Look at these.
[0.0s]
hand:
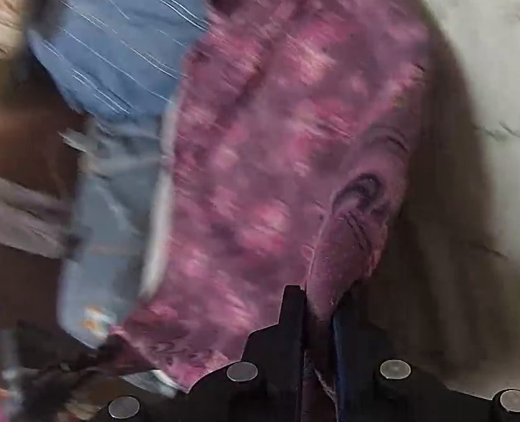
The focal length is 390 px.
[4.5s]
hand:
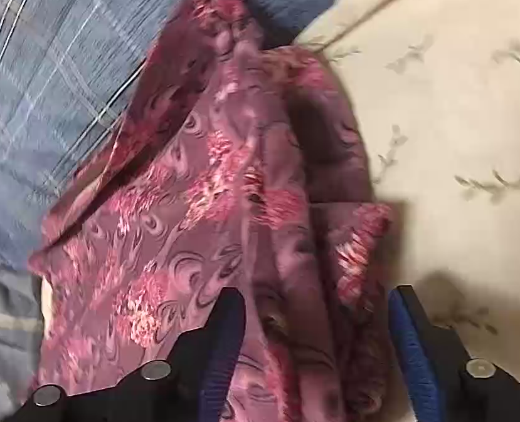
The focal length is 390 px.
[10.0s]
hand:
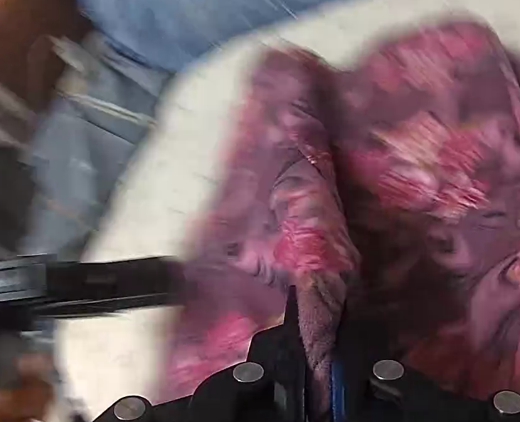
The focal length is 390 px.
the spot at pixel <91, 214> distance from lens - 62 cm
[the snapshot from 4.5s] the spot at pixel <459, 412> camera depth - 6 cm
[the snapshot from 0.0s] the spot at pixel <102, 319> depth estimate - 76 cm
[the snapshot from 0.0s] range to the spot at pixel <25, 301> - 85 cm
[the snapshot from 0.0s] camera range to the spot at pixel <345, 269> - 10 cm
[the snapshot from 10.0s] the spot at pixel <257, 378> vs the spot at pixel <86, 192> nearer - The spot at pixel <257, 378>
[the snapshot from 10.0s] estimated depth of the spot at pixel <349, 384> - 8 cm
